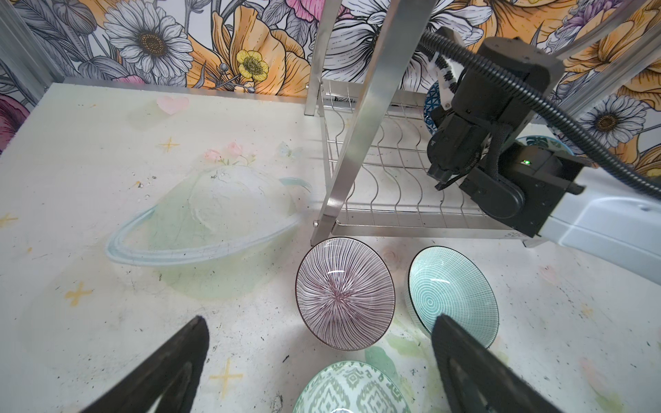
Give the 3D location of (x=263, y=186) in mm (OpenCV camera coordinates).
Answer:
(-94, -19, 372)

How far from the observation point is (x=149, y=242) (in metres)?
0.297

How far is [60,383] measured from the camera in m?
0.220

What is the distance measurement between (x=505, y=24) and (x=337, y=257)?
0.538 metres

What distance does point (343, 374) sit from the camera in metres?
0.239

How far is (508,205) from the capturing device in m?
0.205

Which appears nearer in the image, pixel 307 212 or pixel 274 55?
pixel 307 212

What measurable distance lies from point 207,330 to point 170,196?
30.0cm

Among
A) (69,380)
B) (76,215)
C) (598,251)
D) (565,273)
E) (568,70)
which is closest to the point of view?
(598,251)

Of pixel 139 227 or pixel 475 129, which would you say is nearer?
pixel 475 129

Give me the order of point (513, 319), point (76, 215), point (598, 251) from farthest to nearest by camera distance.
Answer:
1. point (513, 319)
2. point (76, 215)
3. point (598, 251)

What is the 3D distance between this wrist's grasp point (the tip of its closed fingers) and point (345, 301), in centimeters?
21.6

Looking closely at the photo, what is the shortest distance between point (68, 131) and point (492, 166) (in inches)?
22.36

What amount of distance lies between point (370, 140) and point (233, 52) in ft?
1.284

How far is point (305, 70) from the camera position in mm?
479

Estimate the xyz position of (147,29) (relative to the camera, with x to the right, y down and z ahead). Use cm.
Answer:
(-29.4, -26.8, 39.0)

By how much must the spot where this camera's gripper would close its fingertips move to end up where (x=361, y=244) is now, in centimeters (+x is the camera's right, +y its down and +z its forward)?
(5.0, 0.2, 19.6)

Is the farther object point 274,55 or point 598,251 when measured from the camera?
point 274,55

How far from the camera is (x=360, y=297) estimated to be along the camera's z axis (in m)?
0.297

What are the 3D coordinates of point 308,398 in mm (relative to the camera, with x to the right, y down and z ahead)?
(-13, 181, 224)

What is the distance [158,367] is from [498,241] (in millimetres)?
489

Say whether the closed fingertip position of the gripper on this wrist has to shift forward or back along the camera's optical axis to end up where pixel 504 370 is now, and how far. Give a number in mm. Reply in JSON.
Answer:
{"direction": "back", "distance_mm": 27}

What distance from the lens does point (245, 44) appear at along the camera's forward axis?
428 millimetres

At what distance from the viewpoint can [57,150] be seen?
33.7 centimetres

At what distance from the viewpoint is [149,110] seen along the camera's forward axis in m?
0.405

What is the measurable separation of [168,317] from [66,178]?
0.791ft

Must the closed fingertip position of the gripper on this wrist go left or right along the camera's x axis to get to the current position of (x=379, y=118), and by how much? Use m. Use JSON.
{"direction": "right", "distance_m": 0.041}
